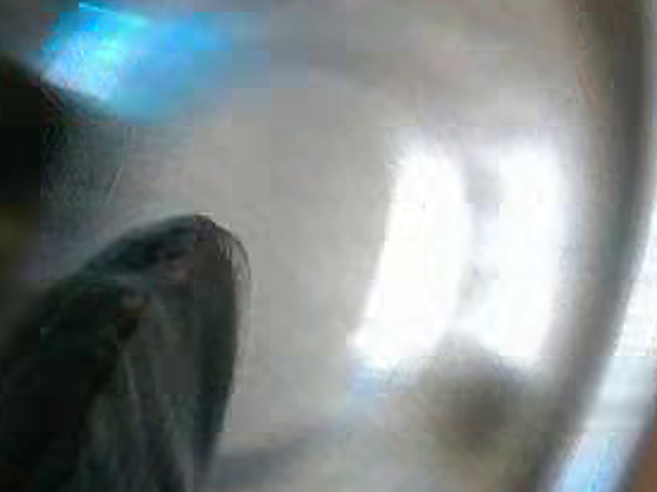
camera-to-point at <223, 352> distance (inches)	3.9
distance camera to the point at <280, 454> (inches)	5.6
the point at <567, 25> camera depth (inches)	5.2
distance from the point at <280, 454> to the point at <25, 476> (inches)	3.1
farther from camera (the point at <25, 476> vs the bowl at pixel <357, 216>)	bowl at pixel <357, 216>
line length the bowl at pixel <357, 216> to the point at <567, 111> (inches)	1.5
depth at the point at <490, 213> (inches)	5.5
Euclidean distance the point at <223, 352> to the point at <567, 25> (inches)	2.7
